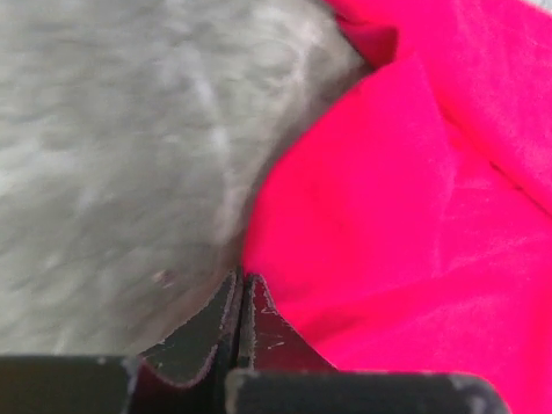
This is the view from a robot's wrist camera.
**Question:** Which one's nearer, point (398, 310) or point (321, 13)?
**Answer:** Point (321, 13).

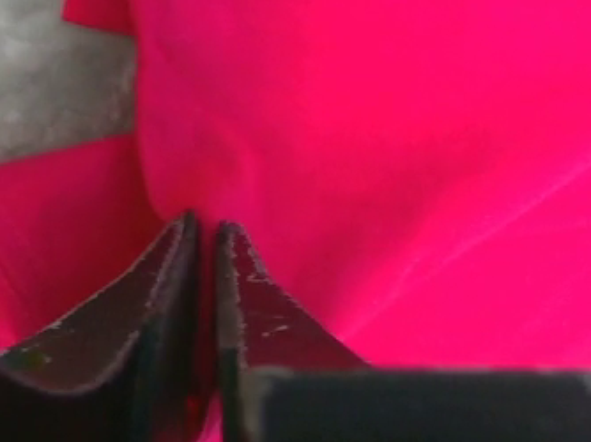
**Question:** Which one's nearer, point (131, 128) or point (584, 152)?
**Answer:** Point (131, 128).

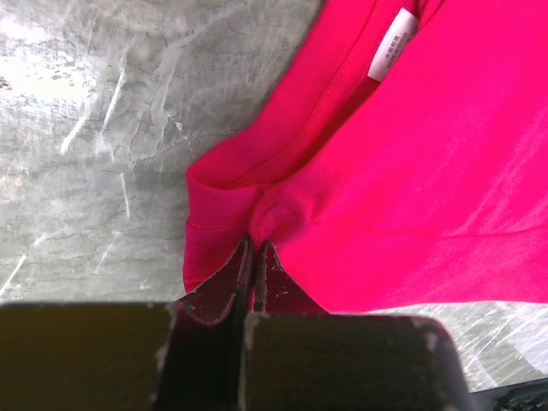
**Question:** Which one's nearer, point (455, 267) or point (383, 69)?
**Answer:** Point (383, 69).

